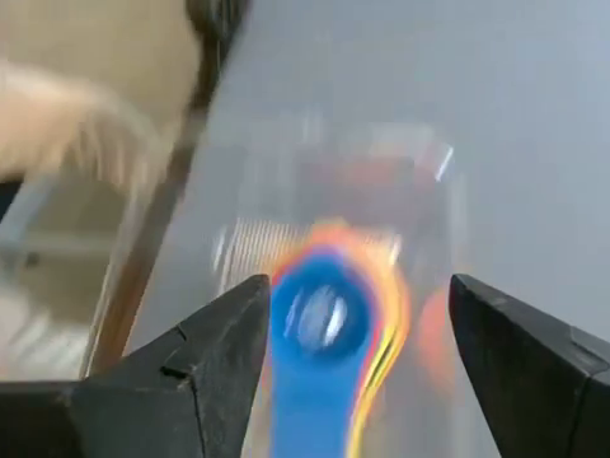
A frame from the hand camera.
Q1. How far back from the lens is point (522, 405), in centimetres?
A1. 7 cm

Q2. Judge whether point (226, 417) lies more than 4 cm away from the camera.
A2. yes

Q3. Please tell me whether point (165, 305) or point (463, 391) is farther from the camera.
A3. point (165, 305)

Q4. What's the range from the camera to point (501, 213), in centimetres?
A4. 27 cm

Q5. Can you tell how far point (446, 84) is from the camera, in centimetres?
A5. 31 cm

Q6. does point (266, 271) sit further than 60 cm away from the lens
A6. no

